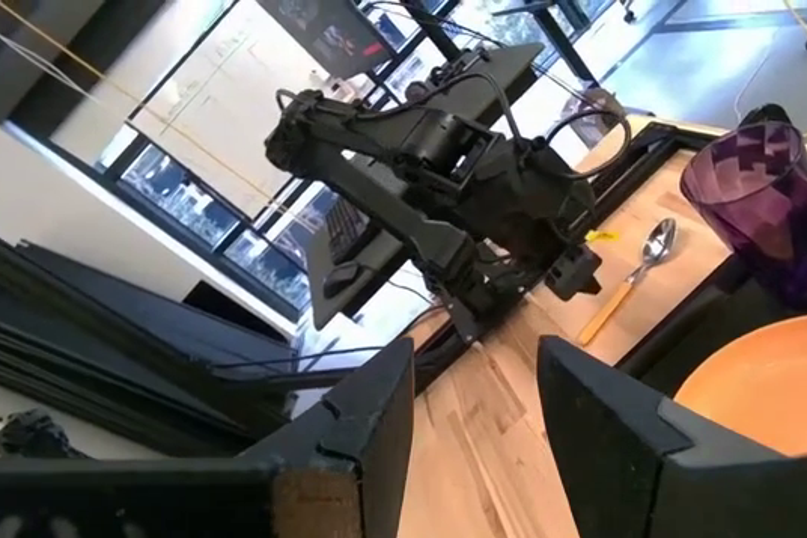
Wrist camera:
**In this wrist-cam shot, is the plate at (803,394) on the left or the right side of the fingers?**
Right.

